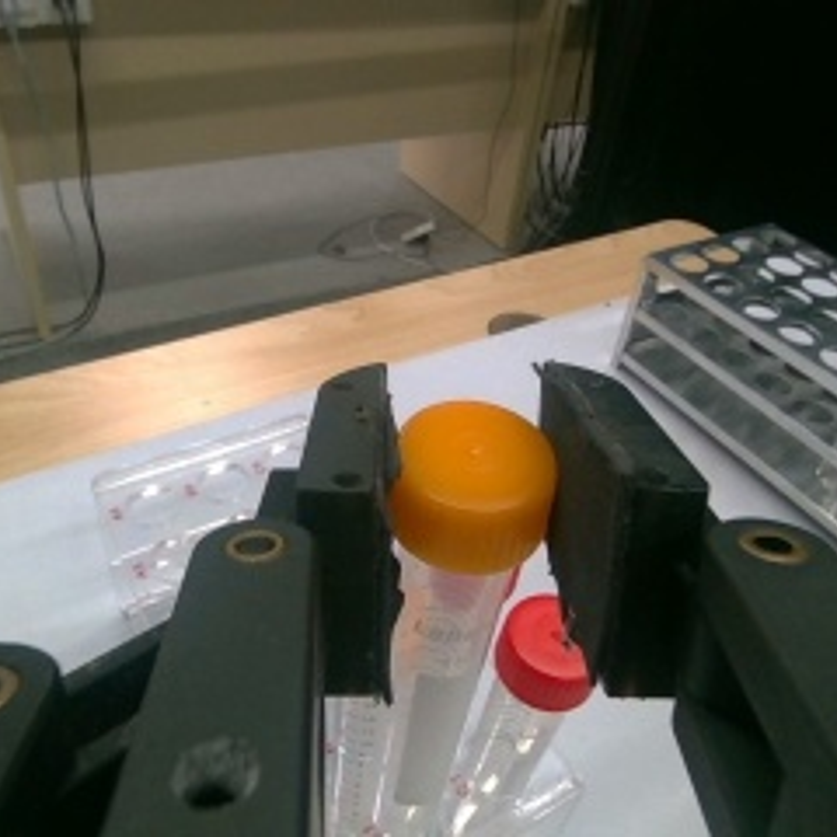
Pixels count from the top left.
Width-wise, the orange cap at pixel column 476, row 483 comes in at 19 mm.
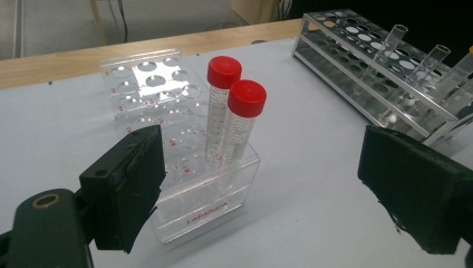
Width-wise, the red cap at pixel column 247, row 96 comes in at 19 mm.
